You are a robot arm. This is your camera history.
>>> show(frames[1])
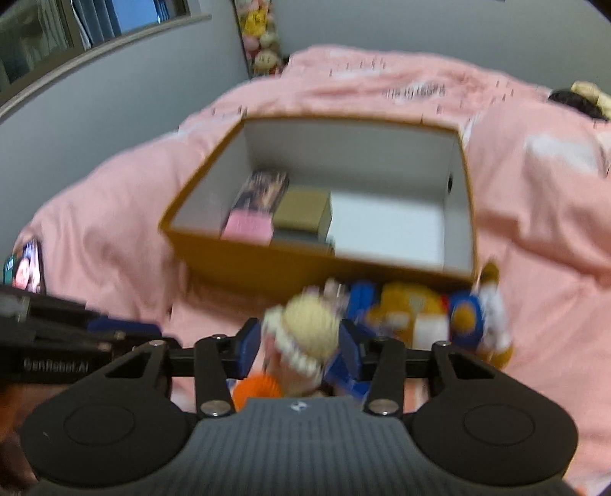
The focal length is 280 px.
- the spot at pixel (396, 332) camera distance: 166 mm.
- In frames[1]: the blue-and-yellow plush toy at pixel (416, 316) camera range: 170 mm.
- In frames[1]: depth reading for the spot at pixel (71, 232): 245 mm.
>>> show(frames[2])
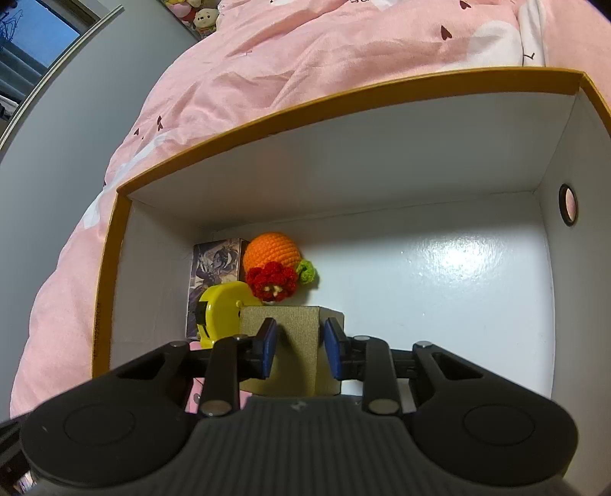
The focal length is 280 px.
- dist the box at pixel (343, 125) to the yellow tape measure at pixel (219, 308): 136 mm.
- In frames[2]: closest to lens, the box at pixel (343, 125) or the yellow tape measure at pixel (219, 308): The box.
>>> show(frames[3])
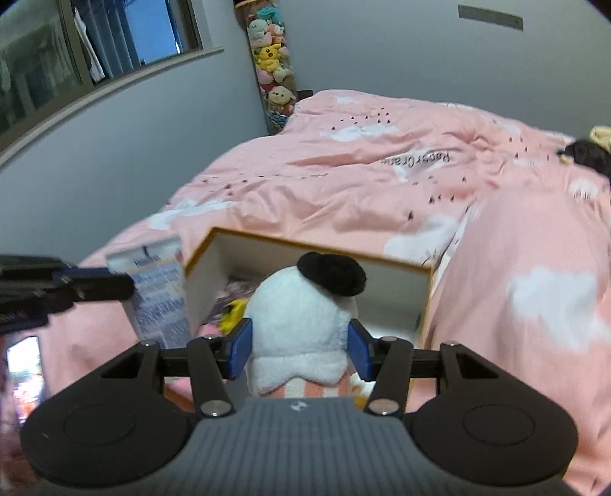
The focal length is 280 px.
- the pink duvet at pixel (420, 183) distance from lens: 476 mm.
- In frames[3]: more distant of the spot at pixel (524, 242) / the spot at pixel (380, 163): The spot at pixel (380, 163).
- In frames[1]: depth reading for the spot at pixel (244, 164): 411 mm.
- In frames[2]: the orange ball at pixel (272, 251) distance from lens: 196 mm.
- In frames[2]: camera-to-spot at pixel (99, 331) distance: 164 mm.
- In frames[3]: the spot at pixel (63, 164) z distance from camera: 873 mm.
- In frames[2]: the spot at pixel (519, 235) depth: 152 mm.
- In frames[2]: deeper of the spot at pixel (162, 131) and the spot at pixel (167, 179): The spot at pixel (162, 131).
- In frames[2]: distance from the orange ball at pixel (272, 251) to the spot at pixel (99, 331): 141 mm.
